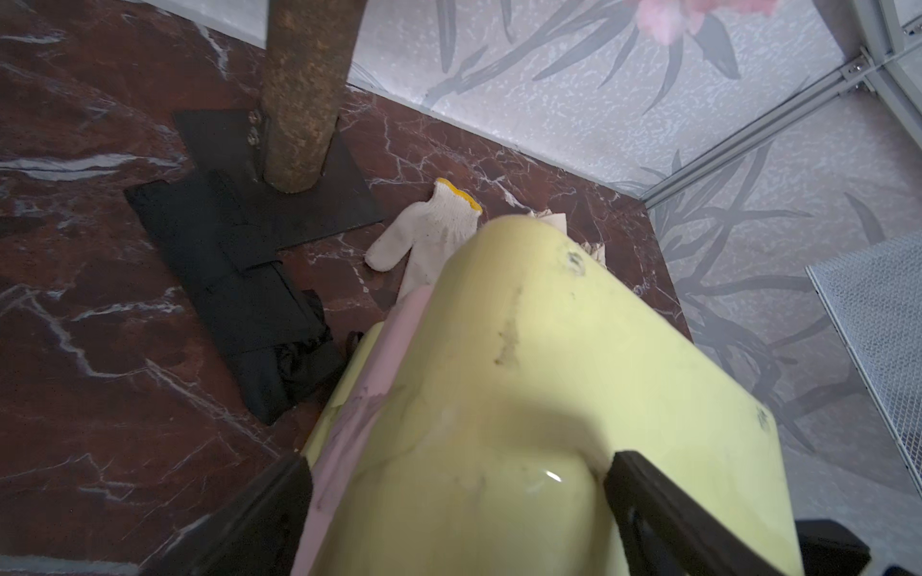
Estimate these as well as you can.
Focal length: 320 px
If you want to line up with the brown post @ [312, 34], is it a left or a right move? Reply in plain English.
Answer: Relative to my fingers, the brown post @ [312, 34] is on my left.
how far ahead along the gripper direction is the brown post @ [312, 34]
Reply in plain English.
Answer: The approach-axis offset between the TCP and the brown post @ [312, 34] is 16.8 cm.
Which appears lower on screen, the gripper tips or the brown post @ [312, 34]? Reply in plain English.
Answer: In the photo, the gripper tips appear lower than the brown post @ [312, 34].
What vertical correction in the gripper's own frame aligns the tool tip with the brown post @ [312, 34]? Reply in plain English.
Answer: The up/down offset of the brown post @ [312, 34] from the tool axis, in the gripper frame, is 12.6 cm up.
